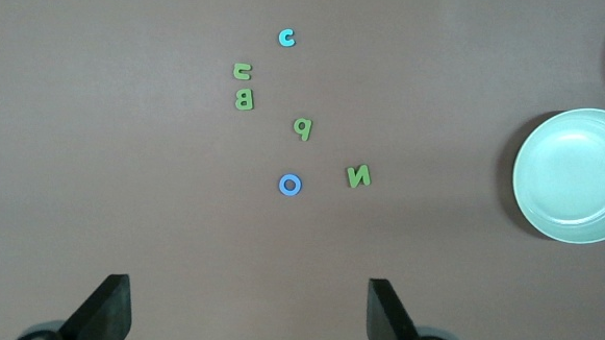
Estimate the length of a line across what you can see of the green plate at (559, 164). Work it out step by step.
Real span ≈ 18.4 cm
Opposite edges: (558, 115), (558, 239)
Span in the image = 239 − 115 = 124 px
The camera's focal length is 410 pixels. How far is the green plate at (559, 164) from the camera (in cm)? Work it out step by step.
Depth = focal length × real span / span in the image = 410 × 18.4 / 124 = 60.8 cm
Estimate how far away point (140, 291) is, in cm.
65.1
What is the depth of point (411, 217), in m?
0.622
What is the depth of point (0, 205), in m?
0.650
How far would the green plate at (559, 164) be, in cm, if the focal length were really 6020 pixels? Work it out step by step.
Depth = focal length × real span / span in the image = 6020 × 18.4 / 124 = 893.3 cm
